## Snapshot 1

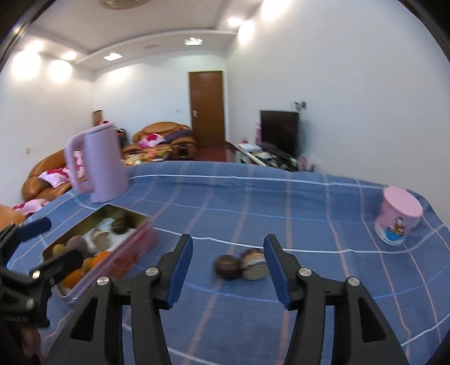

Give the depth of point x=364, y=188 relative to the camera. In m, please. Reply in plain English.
I'd say 0.30 m.
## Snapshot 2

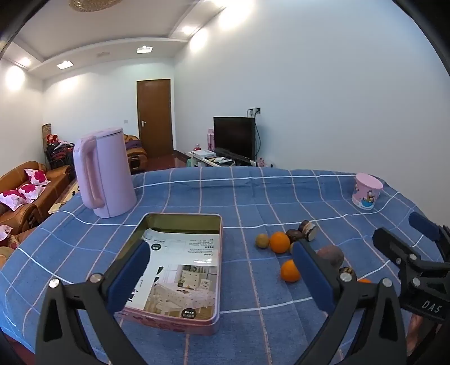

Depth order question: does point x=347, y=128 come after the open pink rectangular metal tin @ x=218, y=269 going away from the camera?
yes
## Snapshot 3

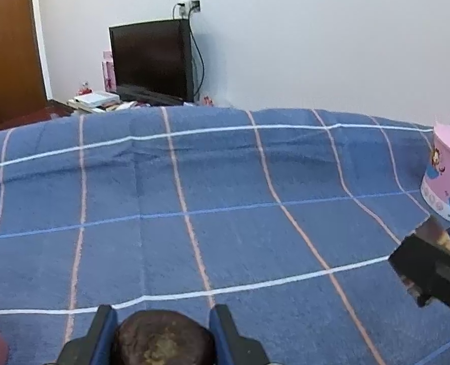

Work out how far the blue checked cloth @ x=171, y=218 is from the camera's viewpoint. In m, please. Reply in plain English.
I'd estimate 0.25 m.
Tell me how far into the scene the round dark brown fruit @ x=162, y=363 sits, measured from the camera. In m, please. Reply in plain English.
Estimated at 0.08 m.
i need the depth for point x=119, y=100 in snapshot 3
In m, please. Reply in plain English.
Maybe 1.91 m.
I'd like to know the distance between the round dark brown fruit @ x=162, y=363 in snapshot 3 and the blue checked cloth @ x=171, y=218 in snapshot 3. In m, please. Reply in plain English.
Close to 0.17 m.
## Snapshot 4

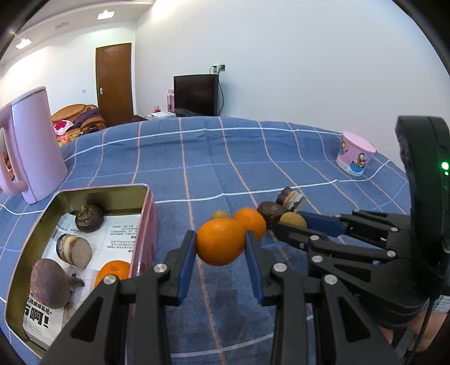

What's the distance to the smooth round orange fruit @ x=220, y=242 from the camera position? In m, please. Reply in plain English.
Maybe 0.11 m.
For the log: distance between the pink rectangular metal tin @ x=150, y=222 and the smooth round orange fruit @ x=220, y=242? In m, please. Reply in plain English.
Looks like 0.08 m.
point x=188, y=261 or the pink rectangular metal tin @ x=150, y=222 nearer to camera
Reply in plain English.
Point x=188, y=261 is closer.
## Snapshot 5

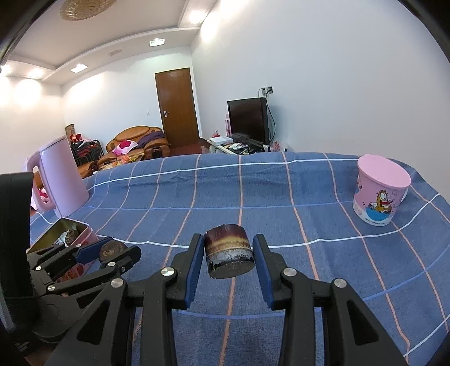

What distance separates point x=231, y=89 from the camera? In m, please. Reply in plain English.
The camera is 2.05 m from point x=231, y=89.
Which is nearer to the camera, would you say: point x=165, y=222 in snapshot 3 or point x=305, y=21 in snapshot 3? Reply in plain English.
Point x=165, y=222 in snapshot 3, by the look of it.
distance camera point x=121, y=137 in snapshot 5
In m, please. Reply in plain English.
Somewhere near 3.11 m.
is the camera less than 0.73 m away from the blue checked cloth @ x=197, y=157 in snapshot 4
yes
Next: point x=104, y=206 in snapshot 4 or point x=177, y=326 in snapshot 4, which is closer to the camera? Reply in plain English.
Point x=177, y=326 in snapshot 4, I think.
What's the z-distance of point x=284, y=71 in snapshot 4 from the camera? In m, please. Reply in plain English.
Point x=284, y=71 in snapshot 4 sits about 0.95 m away.
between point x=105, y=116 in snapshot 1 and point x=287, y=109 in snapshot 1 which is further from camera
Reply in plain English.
Point x=105, y=116 in snapshot 1 is further away.
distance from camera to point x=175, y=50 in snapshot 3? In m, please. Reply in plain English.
About 1.46 m from the camera.
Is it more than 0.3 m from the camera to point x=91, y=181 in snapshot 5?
yes
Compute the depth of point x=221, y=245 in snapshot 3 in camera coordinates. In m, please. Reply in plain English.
It's roughly 0.23 m from the lens.
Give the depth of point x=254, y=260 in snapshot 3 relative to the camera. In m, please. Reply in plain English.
The camera is 0.22 m from point x=254, y=260 in snapshot 3.
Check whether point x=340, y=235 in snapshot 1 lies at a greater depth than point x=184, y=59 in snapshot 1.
no
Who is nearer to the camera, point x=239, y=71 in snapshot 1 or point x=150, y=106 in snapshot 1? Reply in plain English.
I'd say point x=239, y=71 in snapshot 1.
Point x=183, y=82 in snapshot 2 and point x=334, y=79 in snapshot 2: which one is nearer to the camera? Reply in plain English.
The closer one is point x=334, y=79 in snapshot 2.
